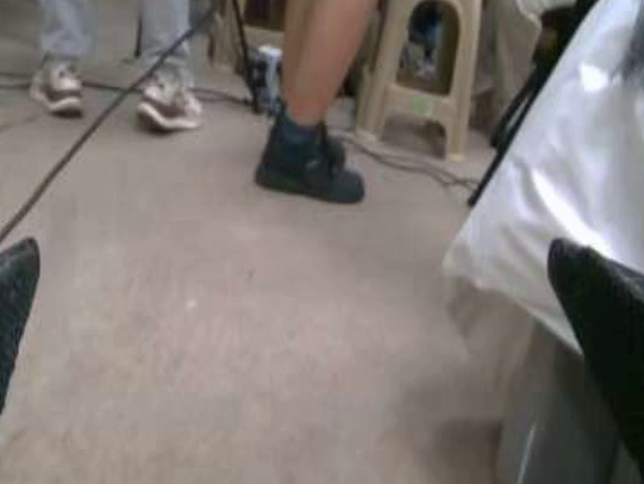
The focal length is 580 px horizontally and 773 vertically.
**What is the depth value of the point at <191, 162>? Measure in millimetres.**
Approximately 1283 mm.

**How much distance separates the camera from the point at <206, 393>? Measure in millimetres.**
Approximately 693 mm.

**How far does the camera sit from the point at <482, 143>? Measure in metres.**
Approximately 1.995 m.

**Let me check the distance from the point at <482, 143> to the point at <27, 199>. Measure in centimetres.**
Approximately 147.4 cm.

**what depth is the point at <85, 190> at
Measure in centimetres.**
Approximately 104.3 cm.

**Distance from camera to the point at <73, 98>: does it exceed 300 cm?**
Nope.

